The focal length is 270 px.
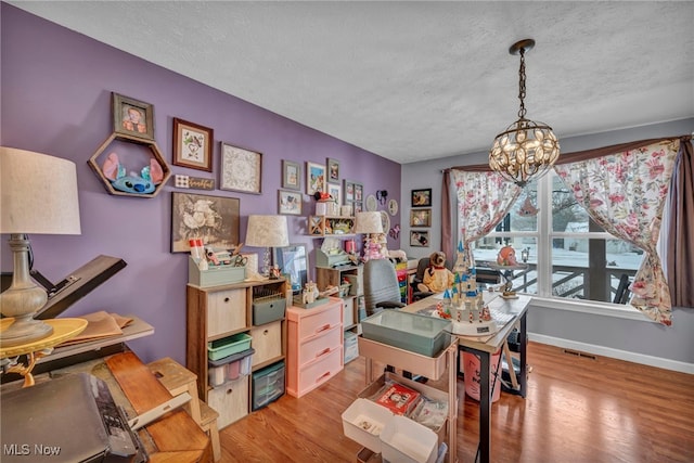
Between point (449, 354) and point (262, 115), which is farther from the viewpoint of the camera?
point (262, 115)

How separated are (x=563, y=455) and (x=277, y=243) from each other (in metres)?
2.21

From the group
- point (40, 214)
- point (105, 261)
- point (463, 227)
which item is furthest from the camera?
point (463, 227)

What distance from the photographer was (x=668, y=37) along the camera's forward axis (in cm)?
150

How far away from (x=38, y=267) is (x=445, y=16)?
2.38 m

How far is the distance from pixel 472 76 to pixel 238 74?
160 centimetres

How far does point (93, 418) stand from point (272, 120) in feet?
7.56

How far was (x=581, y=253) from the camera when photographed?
3135mm

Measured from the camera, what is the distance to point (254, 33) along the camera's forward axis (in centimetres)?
146

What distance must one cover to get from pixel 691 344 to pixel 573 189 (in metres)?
1.72

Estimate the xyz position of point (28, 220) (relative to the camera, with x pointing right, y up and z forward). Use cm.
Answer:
(-95, 3, 81)

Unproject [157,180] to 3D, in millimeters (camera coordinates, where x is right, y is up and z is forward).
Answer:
(-1208, 325, 1739)

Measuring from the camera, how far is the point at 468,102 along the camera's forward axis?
2.27m

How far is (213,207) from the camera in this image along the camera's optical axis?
202cm

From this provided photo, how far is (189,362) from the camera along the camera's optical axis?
1.87m

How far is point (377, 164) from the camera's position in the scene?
152 inches

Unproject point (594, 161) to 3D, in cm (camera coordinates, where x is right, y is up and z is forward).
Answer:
(265, 75, 291)

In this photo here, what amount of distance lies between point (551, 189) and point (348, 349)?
9.85ft

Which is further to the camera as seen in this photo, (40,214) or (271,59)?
(271,59)

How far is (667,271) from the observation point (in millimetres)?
2604

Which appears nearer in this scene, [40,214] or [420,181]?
[40,214]

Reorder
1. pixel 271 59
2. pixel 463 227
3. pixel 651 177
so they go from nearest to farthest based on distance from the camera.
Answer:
pixel 271 59, pixel 651 177, pixel 463 227

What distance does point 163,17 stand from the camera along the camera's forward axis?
1363 mm
